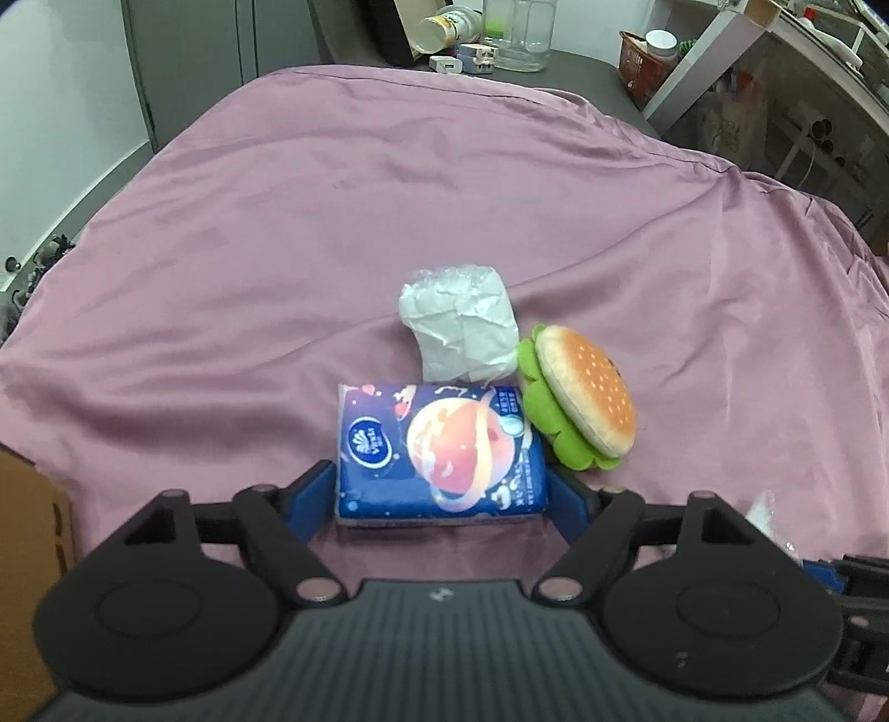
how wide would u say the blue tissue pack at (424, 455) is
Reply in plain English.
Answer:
roughly 1.9 inches
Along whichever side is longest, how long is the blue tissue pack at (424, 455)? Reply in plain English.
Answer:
I'd put the blue tissue pack at (424, 455) at 2.7 inches.
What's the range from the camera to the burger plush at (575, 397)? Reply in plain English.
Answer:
Estimated at 5.4 inches.
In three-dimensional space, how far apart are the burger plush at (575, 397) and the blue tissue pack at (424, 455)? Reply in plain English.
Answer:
~2.2 inches
